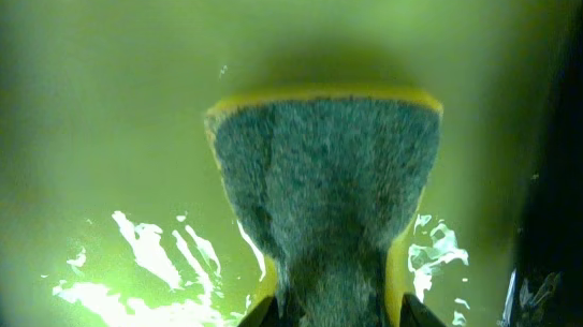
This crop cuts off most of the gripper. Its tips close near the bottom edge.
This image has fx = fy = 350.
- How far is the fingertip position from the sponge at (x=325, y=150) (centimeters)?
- Roughly 4.5 centimeters
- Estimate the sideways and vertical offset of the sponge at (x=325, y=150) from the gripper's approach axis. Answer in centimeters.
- Left by 0.3 centimeters / up by 4.5 centimeters
